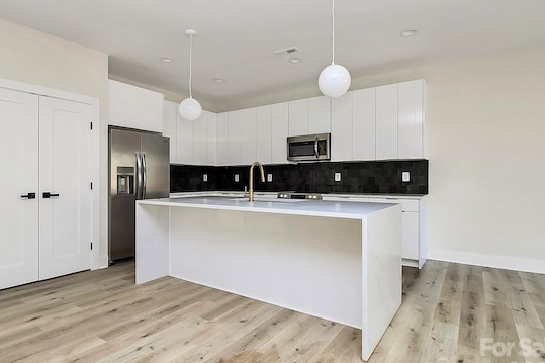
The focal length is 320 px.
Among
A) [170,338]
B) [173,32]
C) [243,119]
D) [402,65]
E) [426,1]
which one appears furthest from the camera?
[243,119]

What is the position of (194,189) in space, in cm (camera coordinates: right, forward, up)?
(-144, 593, -15)

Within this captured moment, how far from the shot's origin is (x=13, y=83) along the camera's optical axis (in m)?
3.02

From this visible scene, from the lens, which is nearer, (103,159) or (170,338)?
(170,338)

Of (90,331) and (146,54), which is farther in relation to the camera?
(146,54)

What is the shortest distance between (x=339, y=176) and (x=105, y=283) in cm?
350

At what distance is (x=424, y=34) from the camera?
3.43m

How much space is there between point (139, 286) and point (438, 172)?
3.85m

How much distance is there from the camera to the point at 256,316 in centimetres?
246

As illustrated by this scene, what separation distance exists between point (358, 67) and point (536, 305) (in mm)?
3198

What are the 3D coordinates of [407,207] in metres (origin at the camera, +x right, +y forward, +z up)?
(1.63, 3.99, -0.32)

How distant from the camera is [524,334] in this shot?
7.31 ft

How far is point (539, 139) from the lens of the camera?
12.4 ft

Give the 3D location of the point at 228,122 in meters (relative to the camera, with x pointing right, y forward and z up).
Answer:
(-0.82, 5.91, 1.07)

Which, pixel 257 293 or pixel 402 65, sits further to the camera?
pixel 402 65

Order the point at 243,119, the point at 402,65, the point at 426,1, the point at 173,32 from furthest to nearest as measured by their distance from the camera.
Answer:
the point at 243,119
the point at 402,65
the point at 173,32
the point at 426,1

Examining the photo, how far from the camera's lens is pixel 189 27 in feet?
10.4

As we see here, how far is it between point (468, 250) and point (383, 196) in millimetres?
1255

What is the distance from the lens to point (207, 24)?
312 cm

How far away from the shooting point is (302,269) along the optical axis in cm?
255

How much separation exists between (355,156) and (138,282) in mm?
3179

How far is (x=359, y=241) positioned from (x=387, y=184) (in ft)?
8.69

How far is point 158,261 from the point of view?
131 inches
